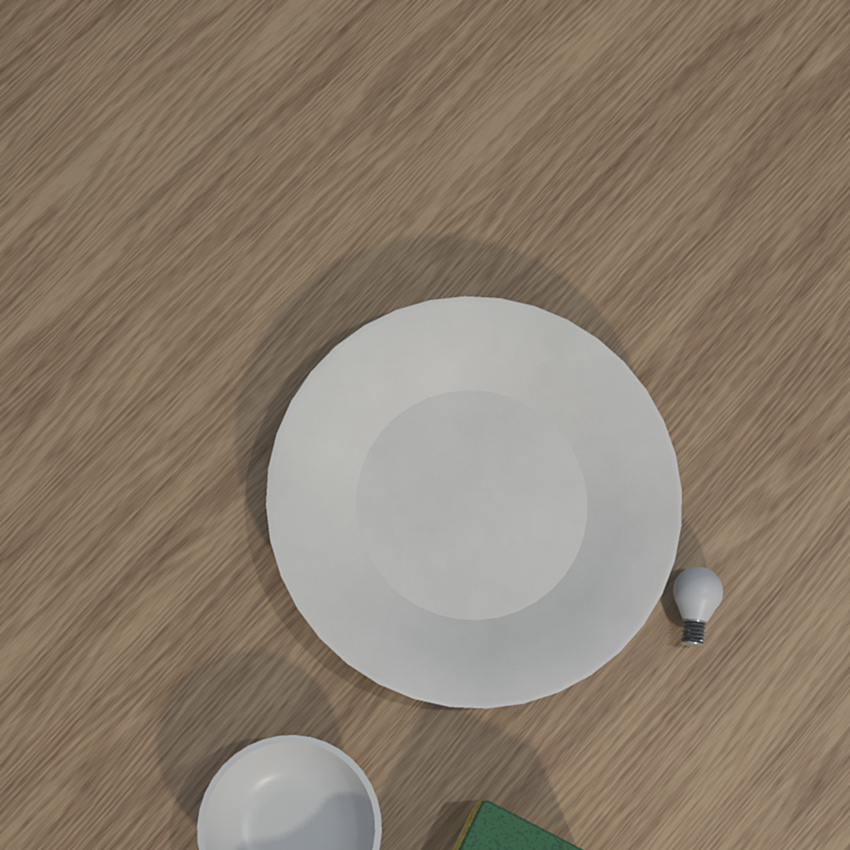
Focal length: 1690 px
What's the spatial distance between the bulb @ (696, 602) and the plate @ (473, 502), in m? roughly 0.119 metres
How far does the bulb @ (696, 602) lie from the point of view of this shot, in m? roughly 0.817 metres
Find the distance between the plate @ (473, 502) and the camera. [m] roughly 0.838 metres
